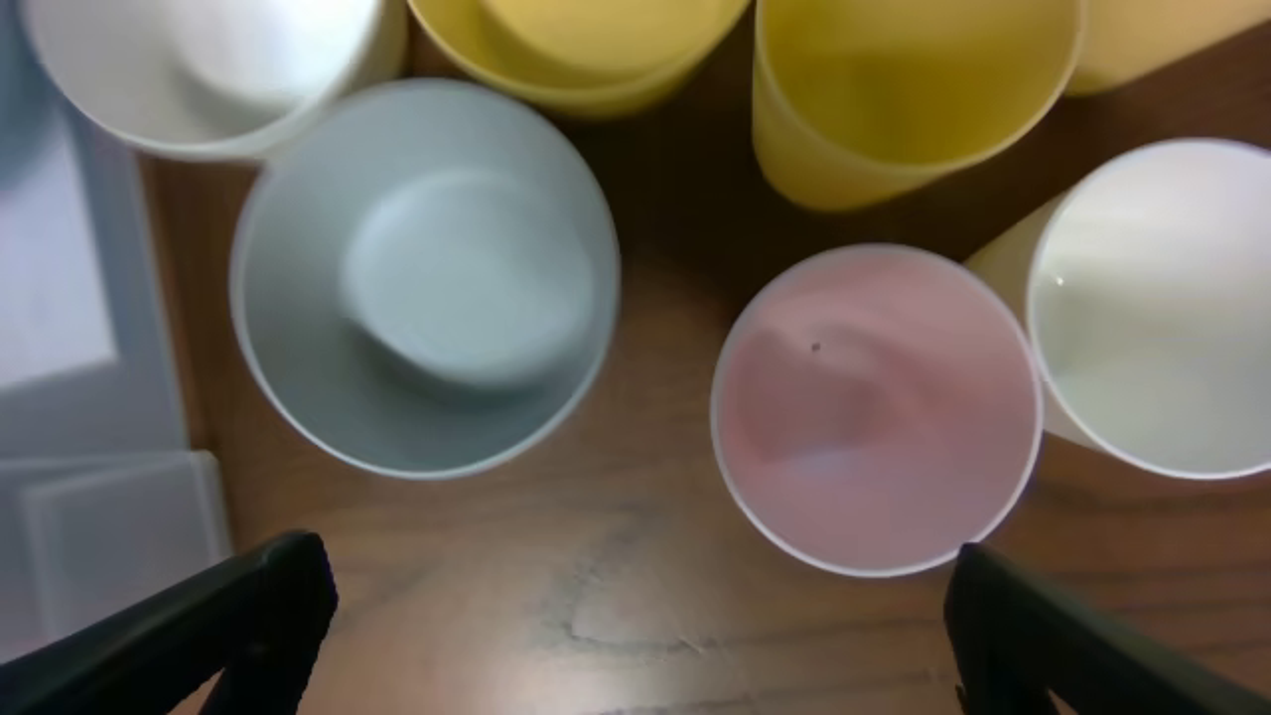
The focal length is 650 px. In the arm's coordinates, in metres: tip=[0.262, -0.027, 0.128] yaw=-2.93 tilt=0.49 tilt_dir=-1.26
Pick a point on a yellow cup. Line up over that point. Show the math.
Yellow cup: at (902, 82)
Spot straight below the gripper: (650, 474)
Gap right in the image ≈ 0.089 m
Gap up in the image ≈ 0.142 m
Image right, in the arm's axes = (cos(yaw), sin(yaw)) = (cos(-2.93), sin(-2.93)) = (-0.978, -0.210)
Image up, in the arm's axes = (-sin(yaw), cos(yaw)) = (0.210, -0.978)
Move = gap right × image right + gap up × image up = 0.089 × (-0.978, -0.210) + 0.142 × (0.210, -0.978) = (-0.057, -0.158) m
Goal = tip + move = (0.262, -0.027) + (-0.057, -0.158) = (0.205, -0.185) m
Distance to move = √((-0.057)² + (-0.158)²) = 0.168 m
Lined up to begin with (within 0.02 m)? 0.168 ≥ 0.02, so no
